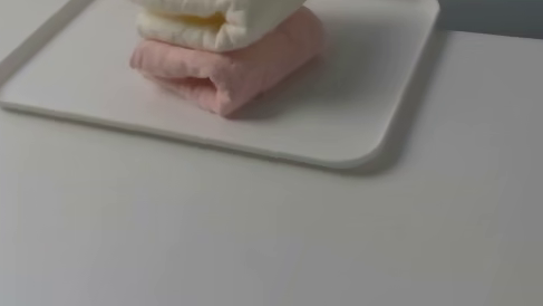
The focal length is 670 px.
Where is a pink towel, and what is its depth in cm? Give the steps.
Position in the image: (221, 83)
Edge pixels: (159, 84), (320, 50)
Span in the image = sqrt((320 - 159)**2 + (84 - 50)**2) = 165 px
Real span ~ 14.8 cm
Distance = focal length * real span / span in the image = 670 * 14.8 / 165 = 60.1 cm
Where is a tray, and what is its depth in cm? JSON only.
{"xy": [328, 117], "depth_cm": 57.2}
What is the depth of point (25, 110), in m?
0.59
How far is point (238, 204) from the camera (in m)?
0.51
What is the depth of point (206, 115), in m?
0.58
